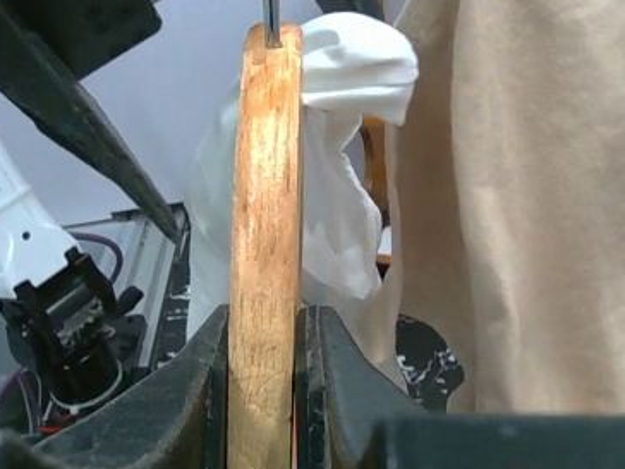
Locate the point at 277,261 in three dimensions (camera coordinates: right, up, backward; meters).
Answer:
(-0.006, -0.005, -0.112)

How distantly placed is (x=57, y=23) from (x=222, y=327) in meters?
0.152

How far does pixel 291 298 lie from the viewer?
112mm

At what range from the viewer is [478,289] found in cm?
27.4

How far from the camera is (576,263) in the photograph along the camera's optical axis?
0.277 meters

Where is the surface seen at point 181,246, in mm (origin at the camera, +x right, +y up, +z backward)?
(-156, -14, -802)

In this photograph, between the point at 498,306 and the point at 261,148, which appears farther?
the point at 498,306

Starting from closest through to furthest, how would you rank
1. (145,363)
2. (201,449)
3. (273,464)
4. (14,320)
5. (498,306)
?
(201,449), (273,464), (498,306), (14,320), (145,363)

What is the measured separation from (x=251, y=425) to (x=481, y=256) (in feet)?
0.583

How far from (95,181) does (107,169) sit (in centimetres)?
67.9

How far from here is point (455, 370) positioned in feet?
1.878

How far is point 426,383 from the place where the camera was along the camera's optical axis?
22.24 inches

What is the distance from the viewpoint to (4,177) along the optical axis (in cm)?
50.2

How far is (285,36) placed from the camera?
129 mm

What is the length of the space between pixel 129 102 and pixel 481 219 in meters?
0.617

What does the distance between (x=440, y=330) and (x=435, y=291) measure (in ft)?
0.080

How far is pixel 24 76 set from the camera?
0.629 ft

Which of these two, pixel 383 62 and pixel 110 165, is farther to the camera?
pixel 110 165

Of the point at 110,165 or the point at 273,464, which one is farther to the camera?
the point at 110,165

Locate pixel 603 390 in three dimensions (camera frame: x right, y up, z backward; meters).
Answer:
(0.128, -0.068, -0.295)

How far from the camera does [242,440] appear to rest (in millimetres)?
108

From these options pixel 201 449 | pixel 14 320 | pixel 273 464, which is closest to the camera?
pixel 201 449

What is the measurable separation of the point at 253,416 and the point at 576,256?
206 millimetres
